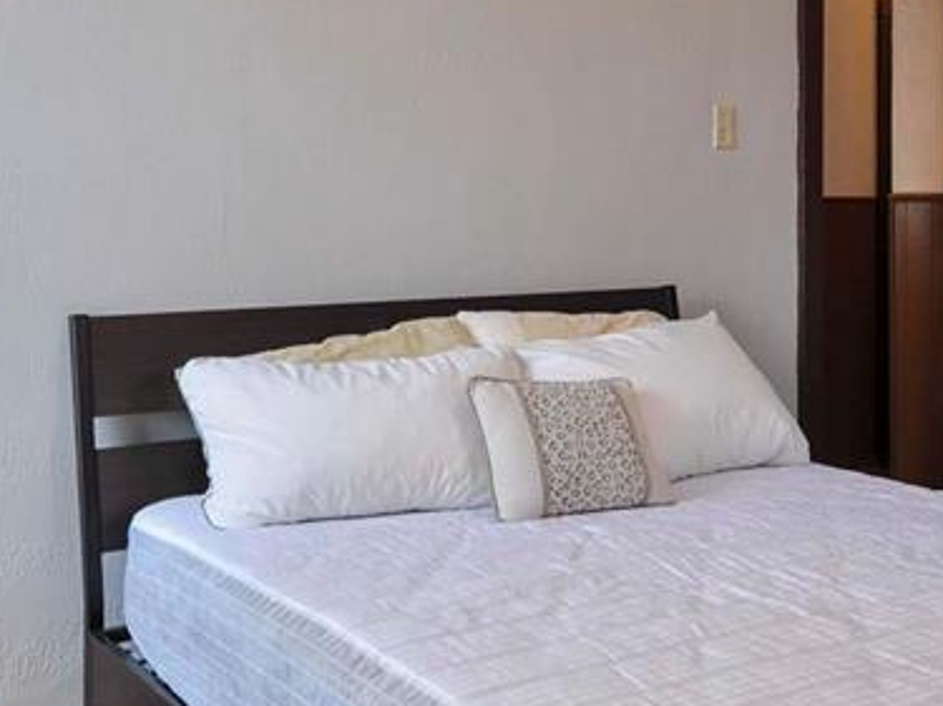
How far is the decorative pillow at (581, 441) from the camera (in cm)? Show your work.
Edge pixels: (471, 383), (665, 498)
True size ≈ 40.9 cm
Size in the image = √((665 − 471)² + (498 − 383)²) = 226 px
Focal length ≈ 1280 px
Depth = focal length × true size / size in the image = 1280 × 40.9 / 226 = 231.6 cm
